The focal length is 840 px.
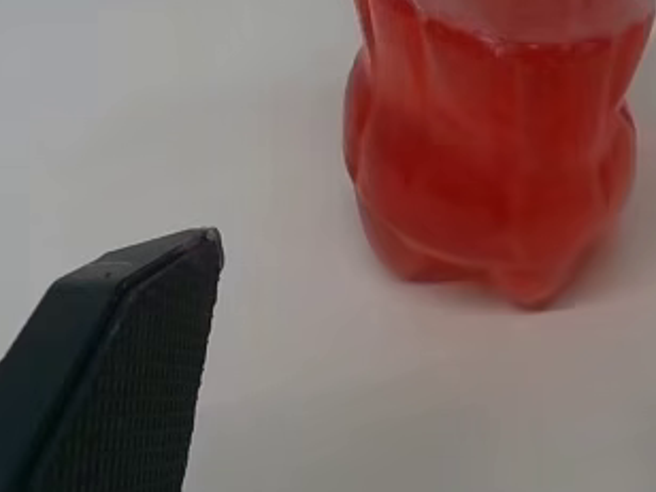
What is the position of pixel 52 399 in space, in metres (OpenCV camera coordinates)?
(-0.021, 0.012, 0.067)

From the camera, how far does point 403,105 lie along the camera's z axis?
157 millimetres

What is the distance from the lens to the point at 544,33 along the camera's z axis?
134 mm

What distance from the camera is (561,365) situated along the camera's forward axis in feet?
0.534

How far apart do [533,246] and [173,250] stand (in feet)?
0.299

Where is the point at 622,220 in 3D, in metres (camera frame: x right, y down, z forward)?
(0.068, -0.006, 0.186)

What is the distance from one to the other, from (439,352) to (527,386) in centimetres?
1.9

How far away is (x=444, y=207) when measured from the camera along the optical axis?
6.48 inches

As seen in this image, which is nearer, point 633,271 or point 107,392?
point 107,392

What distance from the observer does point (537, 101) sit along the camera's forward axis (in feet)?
0.468

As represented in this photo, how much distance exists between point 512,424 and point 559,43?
0.228 feet

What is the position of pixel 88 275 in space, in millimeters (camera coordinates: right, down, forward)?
(-22, 3, 84)

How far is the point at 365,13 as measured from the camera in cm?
15.5

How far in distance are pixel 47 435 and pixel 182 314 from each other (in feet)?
0.094

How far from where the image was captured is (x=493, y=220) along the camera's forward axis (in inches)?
6.37

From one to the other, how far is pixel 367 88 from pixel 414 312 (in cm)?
4.8

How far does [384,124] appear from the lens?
0.543 ft

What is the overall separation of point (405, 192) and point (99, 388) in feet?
0.345

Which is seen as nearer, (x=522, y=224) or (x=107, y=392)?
(x=107, y=392)

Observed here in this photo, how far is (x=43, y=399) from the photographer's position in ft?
0.222
